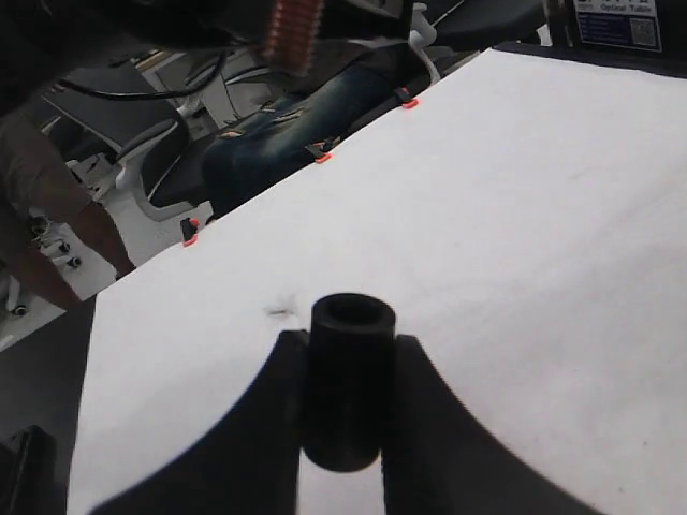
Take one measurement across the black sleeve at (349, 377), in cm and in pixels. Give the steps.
Physical size ~ 3.5 cm
Endpoints: (338, 471), (359, 294)
Size in the image = sqrt((359 - 338)**2 + (471 - 294)**2) = 178 px
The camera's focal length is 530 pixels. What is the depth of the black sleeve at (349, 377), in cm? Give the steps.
Distance = focal length * physical size / size in the image = 530 * 3.5 / 178 = 10.4 cm
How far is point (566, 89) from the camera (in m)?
0.53
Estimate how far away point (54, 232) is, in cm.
330.3
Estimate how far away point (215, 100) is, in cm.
234.0
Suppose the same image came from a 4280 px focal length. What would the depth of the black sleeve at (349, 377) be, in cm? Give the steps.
Distance = focal length * physical size / size in the image = 4280 * 3.5 / 178 = 84.2 cm
